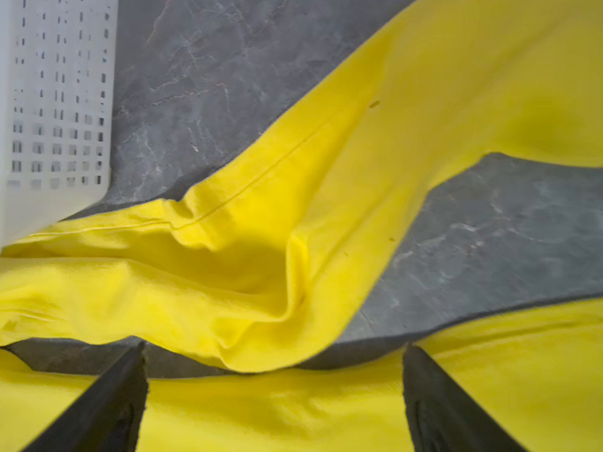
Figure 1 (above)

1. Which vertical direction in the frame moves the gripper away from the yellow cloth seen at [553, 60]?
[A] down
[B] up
[A] down
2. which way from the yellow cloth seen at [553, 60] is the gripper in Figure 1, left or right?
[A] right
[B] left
[B] left
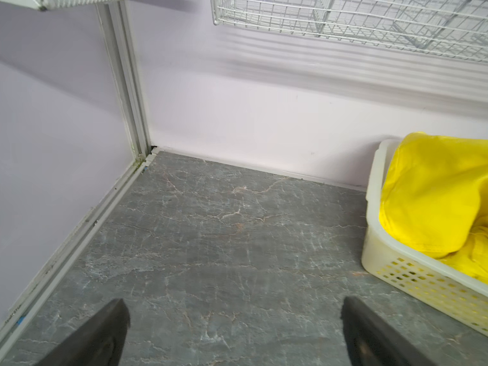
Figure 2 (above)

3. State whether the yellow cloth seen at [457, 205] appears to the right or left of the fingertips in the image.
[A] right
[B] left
[A] right
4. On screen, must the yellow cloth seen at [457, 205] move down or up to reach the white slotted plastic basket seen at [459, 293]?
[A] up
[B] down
[B] down
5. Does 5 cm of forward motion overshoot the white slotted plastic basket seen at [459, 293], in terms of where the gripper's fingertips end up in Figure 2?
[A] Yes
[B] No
[B] No
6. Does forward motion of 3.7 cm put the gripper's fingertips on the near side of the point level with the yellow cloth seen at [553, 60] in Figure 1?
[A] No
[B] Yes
[B] Yes
